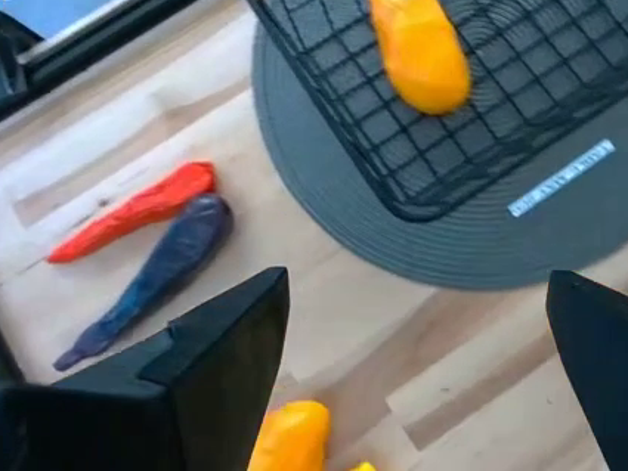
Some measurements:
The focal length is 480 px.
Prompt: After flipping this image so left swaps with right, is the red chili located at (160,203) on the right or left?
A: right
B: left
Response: A

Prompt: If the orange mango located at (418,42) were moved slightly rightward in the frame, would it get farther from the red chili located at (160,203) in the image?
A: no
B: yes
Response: B

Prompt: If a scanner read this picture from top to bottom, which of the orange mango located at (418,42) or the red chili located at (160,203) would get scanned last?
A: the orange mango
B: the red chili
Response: B

